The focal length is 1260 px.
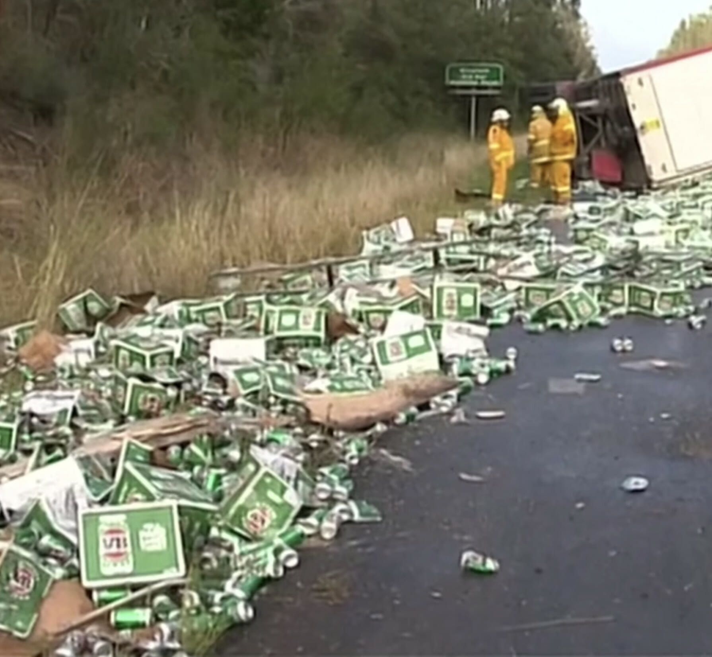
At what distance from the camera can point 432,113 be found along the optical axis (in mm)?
35188

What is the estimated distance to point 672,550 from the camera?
13.0 feet

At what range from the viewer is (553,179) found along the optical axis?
18469mm

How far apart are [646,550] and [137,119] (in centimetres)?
1446

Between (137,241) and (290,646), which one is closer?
(290,646)

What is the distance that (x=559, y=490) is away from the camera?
14.9 feet

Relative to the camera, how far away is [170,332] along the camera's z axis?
6.95m

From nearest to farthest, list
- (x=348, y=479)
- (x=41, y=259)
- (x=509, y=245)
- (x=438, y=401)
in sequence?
(x=348, y=479), (x=438, y=401), (x=41, y=259), (x=509, y=245)

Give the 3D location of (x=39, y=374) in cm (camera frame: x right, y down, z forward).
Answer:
(-162, 23, 645)

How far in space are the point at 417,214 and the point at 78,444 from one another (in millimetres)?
10530

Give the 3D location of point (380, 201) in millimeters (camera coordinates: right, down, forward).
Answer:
(291, -1541, 15250)

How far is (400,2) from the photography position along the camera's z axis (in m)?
35.9

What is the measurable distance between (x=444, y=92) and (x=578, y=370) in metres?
30.9

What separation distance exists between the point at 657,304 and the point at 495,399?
2802 mm

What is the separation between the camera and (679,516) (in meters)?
4.28

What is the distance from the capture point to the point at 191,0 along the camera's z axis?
2141 centimetres

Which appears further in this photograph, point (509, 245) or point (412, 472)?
point (509, 245)

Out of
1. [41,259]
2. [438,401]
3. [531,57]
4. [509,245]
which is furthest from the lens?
[531,57]

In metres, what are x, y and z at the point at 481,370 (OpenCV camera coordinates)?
(0.64, 0.21, 6.45)

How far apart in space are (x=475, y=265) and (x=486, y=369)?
382 centimetres

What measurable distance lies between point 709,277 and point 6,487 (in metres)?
6.92

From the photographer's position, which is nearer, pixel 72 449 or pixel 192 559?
pixel 192 559

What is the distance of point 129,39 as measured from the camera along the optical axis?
18.8 m
